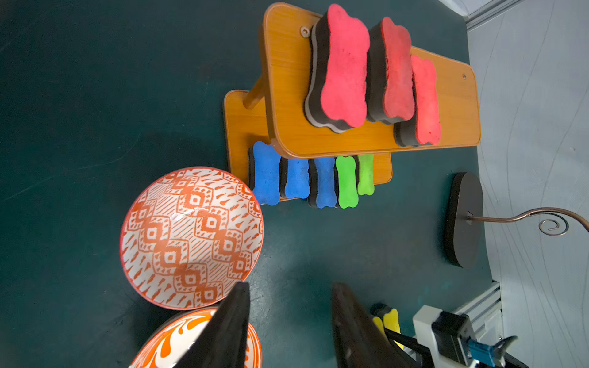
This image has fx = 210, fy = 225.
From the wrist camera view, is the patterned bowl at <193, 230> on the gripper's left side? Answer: yep
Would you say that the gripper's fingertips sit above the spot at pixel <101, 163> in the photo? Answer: nope
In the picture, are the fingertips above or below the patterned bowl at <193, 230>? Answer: below
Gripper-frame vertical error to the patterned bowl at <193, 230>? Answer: down 5.7 cm
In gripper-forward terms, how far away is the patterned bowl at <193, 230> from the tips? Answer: 11.0 cm
